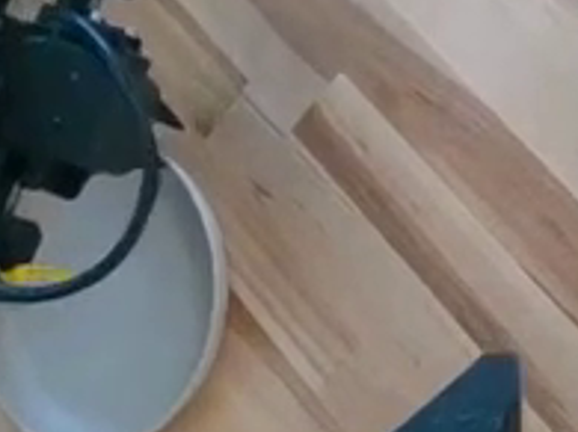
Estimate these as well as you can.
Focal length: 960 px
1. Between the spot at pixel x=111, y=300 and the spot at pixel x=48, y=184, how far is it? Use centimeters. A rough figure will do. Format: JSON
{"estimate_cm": 13}
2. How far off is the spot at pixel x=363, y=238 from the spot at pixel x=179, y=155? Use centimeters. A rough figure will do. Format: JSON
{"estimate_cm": 13}
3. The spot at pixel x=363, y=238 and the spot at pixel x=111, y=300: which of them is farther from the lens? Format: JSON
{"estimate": "spot at pixel x=111, y=300"}
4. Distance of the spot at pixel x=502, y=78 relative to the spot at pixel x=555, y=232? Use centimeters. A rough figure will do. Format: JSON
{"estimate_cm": 8}
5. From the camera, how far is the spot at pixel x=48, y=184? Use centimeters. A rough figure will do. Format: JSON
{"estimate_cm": 50}
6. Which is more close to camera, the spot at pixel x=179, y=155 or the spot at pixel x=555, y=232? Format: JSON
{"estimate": "spot at pixel x=555, y=232"}
